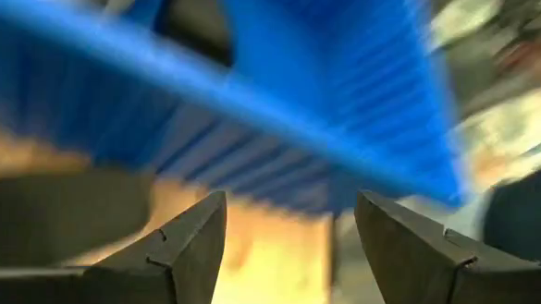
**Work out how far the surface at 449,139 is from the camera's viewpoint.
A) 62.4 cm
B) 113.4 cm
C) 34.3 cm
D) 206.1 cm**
C) 34.3 cm

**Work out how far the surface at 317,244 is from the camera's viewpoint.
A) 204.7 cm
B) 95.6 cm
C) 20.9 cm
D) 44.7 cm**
D) 44.7 cm

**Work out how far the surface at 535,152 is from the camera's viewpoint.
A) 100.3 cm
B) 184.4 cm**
B) 184.4 cm

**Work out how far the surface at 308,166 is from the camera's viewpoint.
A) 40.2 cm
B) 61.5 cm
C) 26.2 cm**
C) 26.2 cm

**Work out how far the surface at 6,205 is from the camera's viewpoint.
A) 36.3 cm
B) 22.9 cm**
B) 22.9 cm

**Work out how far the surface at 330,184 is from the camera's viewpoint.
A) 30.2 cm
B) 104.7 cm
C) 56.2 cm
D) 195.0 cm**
A) 30.2 cm

